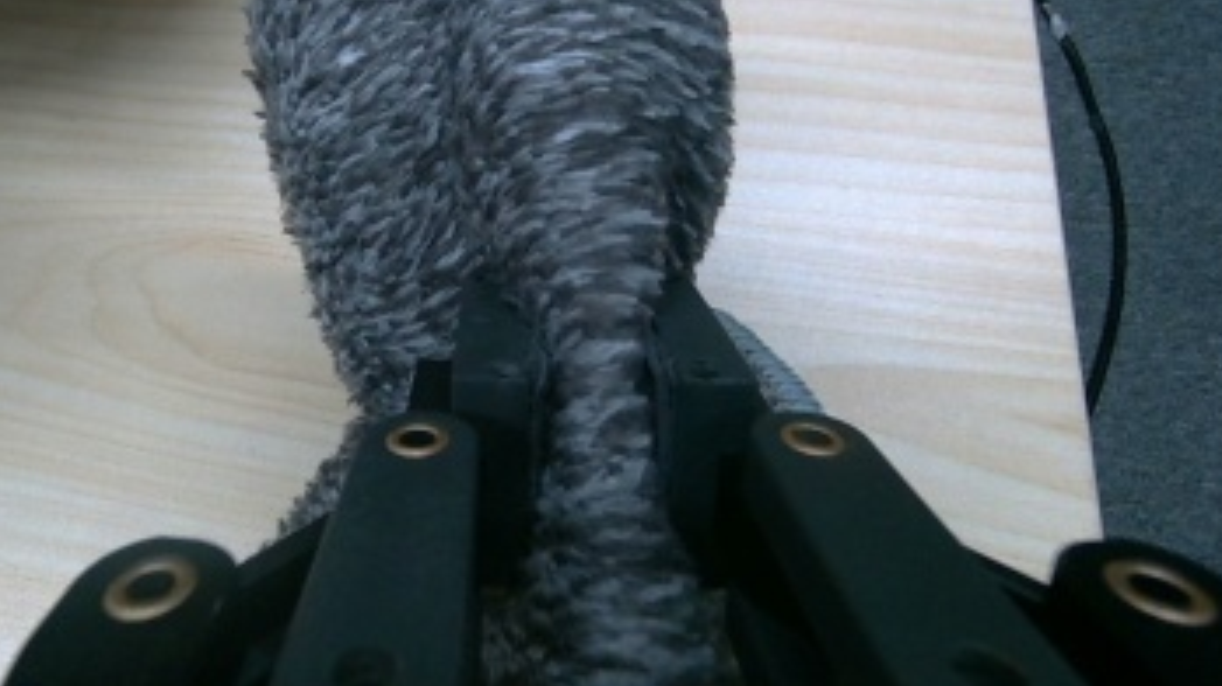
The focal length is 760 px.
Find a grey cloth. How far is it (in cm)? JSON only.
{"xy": [498, 148], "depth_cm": 8.8}
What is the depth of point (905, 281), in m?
0.172
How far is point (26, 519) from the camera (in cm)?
16.5
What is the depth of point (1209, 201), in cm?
80.7
